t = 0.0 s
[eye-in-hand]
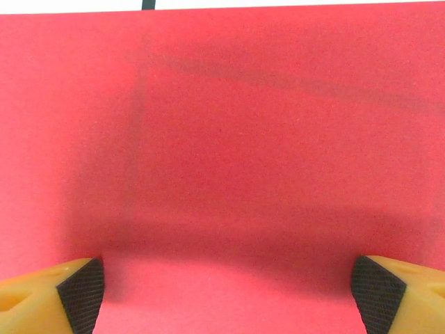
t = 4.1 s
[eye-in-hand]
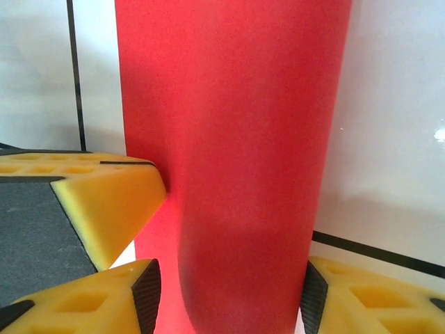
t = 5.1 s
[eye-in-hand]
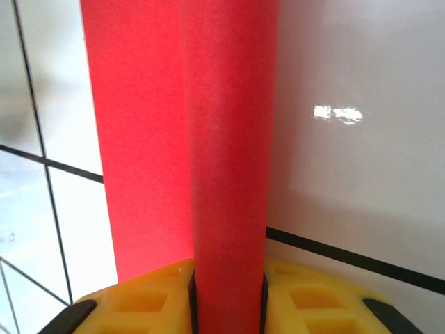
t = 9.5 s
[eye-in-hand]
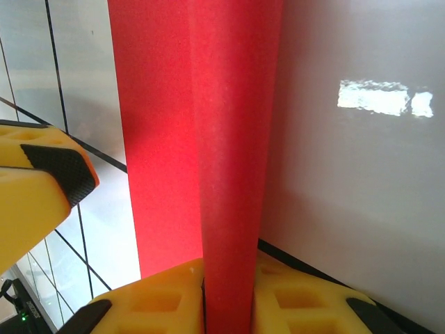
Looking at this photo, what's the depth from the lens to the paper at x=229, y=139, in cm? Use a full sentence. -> The paper at x=229, y=139 has a depth from the camera of 4.6 cm.
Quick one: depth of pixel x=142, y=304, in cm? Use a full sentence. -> The distance between the lens and pixel x=142, y=304 is 6.8 cm.
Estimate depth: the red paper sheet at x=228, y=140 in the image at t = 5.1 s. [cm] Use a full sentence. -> In camera coordinates, the red paper sheet at x=228, y=140 in the image at t = 5.1 s has a depth of 5.3 cm.
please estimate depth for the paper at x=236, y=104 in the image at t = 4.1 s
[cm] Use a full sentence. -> The paper at x=236, y=104 in the image at t = 4.1 s sits 7.5 cm from the camera.
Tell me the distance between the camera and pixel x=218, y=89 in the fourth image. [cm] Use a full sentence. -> The depth at pixel x=218, y=89 in the fourth image is 4.3 cm.
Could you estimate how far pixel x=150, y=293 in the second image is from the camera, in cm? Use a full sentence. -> From where the picture was taken, pixel x=150, y=293 in the second image is about 8.5 cm away.
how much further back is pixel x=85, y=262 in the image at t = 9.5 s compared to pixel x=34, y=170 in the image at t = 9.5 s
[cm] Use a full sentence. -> From the viewpoint, pixel x=85, y=262 in the image at t = 9.5 s is farther than pixel x=34, y=170 in the image at t = 9.5 s by approximately 13.2 cm.
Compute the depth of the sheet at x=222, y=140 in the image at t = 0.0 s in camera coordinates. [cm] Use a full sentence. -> The sheet at x=222, y=140 in the image at t = 0.0 s lies at roughly 8.5 cm from the camera.
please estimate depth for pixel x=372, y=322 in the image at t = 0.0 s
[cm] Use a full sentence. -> Measured from the camera, pixel x=372, y=322 in the image at t = 0.0 s is 8.2 cm away.
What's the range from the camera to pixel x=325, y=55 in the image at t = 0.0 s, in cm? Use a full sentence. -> Pixel x=325, y=55 in the image at t = 0.0 s is at a depth of 8.0 cm.
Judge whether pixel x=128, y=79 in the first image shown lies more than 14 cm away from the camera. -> Nope
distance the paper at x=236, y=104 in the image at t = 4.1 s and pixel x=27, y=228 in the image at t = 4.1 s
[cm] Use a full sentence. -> The distance separating the paper at x=236, y=104 in the image at t = 4.1 s and pixel x=27, y=228 in the image at t = 4.1 s is roughly 7.3 cm.
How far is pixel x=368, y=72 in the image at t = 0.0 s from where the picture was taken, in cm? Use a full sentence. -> Looking through the camera, pixel x=368, y=72 in the image at t = 0.0 s is about 8.0 cm away.
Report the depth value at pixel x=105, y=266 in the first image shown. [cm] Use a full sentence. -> The distance between the lens and pixel x=105, y=266 in the first image shown is 9.3 cm.
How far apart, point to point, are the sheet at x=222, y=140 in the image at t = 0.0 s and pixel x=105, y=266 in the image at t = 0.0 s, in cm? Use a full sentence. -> The vector from the sheet at x=222, y=140 in the image at t = 0.0 s to pixel x=105, y=266 in the image at t = 0.0 s has a length of 5.9 cm.
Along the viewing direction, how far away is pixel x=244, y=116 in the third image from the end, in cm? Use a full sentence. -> Measured from the camera, pixel x=244, y=116 in the third image from the end is 7.4 cm away.
